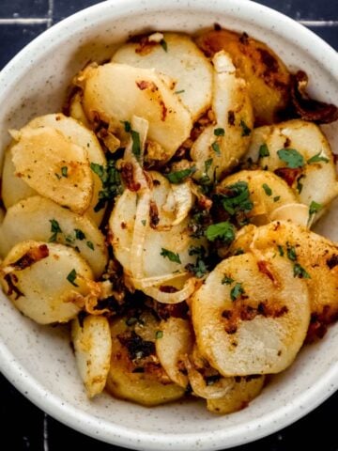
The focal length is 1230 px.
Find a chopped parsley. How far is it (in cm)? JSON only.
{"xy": [107, 182], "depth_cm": 54.7}
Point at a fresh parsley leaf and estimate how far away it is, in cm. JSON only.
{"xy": [179, 175], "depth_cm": 54.6}
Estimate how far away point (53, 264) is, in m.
0.54
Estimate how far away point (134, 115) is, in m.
0.54
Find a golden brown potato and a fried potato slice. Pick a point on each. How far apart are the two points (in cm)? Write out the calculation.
Golden brown potato: at (253, 70), depth ≈ 56.5 cm
Fried potato slice: at (226, 125), depth ≈ 55.2 cm
Offset in the image plane ≈ 2.9 cm
Depth offset = 56.5 - 55.2 = 1.3 cm
Distance = √(offset in the image plane² + depth offset²) = √(2.9² + 1.3²) = 3.2 cm
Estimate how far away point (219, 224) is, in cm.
54.7
